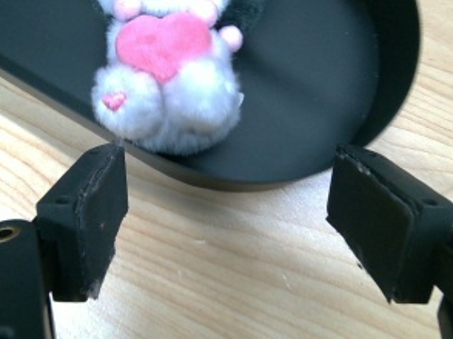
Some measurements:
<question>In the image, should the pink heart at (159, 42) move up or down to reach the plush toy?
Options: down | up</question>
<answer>down</answer>
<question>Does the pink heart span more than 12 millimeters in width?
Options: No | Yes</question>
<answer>Yes</answer>
